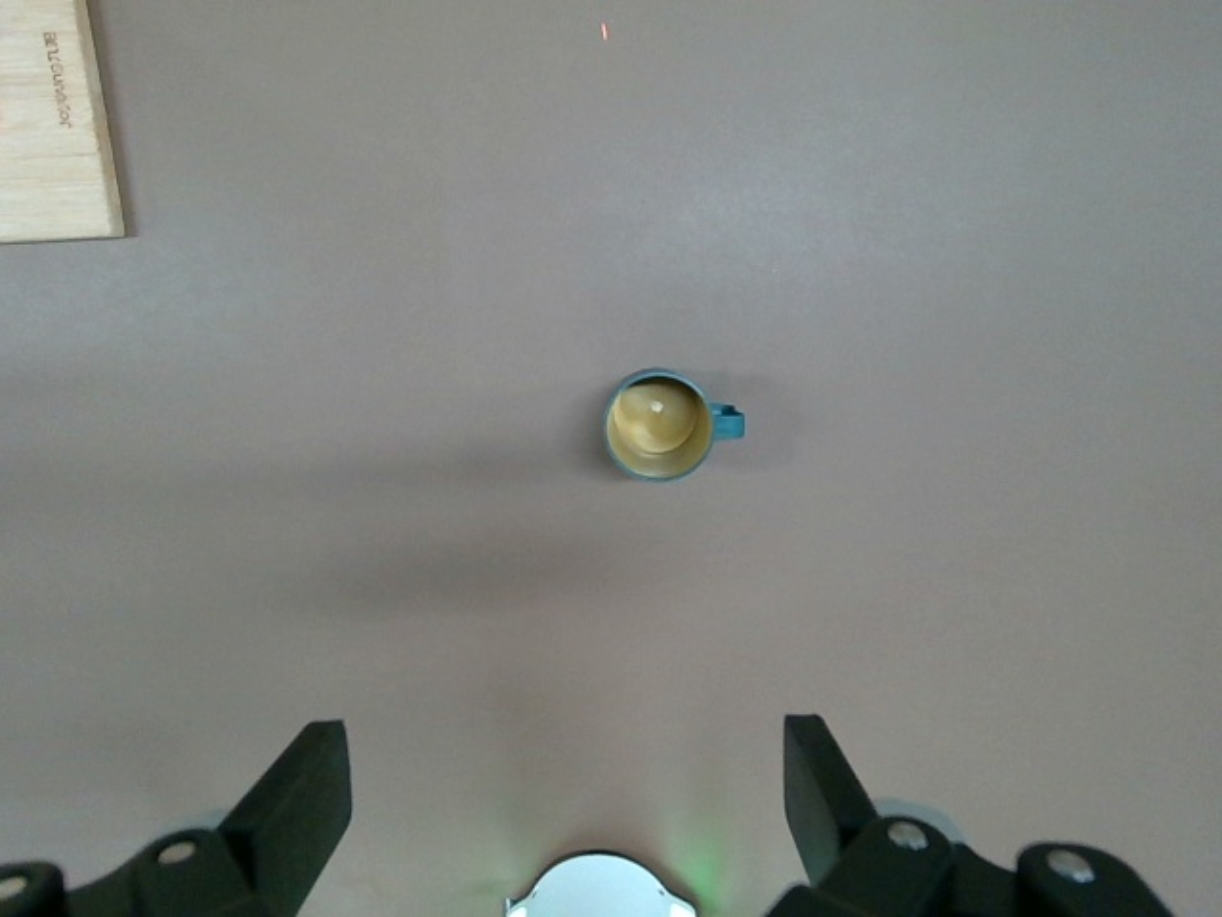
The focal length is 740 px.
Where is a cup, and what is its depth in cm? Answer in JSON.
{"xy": [663, 428], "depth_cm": 63.6}
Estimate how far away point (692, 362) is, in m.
0.628
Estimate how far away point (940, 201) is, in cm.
59.2
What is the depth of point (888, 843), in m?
0.103
